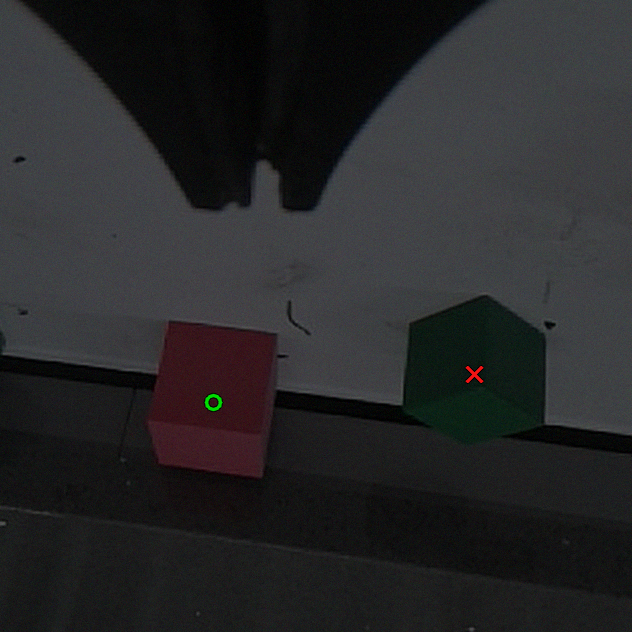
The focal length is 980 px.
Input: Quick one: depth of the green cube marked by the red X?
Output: 44.3 cm.
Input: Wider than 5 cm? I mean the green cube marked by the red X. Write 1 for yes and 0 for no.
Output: 1
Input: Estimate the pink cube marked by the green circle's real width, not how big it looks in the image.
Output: 6.3 cm.
